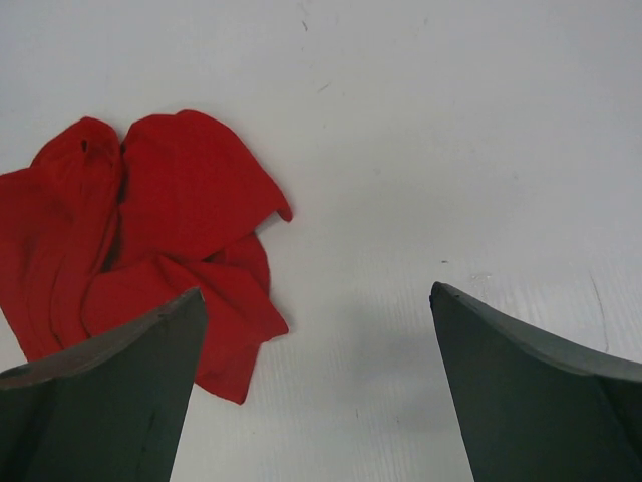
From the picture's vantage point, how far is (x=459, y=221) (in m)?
0.276

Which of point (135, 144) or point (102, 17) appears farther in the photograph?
point (102, 17)

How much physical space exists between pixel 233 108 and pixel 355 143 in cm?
13.1

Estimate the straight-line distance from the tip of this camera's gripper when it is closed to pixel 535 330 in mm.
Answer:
76

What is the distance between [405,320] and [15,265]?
0.319 meters

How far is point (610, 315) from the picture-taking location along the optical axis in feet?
0.782

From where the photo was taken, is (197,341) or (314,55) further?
(314,55)

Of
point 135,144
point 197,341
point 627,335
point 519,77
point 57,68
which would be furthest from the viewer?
point 57,68

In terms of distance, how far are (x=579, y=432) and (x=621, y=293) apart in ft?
0.735

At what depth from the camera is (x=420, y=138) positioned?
29.9 centimetres

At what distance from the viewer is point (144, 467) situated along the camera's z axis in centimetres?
9.7

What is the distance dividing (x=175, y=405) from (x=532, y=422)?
0.096 meters

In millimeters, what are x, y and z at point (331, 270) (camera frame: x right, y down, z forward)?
(7, 19, 298)

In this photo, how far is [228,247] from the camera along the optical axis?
31.2cm

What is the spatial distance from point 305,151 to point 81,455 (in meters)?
0.282

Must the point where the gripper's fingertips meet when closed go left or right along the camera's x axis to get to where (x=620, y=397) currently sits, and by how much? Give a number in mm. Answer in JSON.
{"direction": "right", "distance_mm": 44}

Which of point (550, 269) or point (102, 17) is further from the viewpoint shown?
point (102, 17)

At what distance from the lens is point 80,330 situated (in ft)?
1.016

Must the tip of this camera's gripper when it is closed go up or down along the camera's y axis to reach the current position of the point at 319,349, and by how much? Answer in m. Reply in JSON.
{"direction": "down", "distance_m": 0.059}

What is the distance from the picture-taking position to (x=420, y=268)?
278 mm

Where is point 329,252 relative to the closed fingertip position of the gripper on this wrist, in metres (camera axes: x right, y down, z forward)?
(0.007, -0.012, 0.152)

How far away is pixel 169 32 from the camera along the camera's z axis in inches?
16.63

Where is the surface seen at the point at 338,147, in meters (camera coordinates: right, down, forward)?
(0.013, -0.080, 0.319)

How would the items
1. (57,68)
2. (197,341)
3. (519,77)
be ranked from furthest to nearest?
1. (57,68)
2. (519,77)
3. (197,341)

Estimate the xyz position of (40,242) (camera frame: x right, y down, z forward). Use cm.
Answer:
(-23.8, -0.2, 33.1)

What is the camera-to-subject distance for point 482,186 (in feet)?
0.908

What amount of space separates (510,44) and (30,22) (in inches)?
22.14
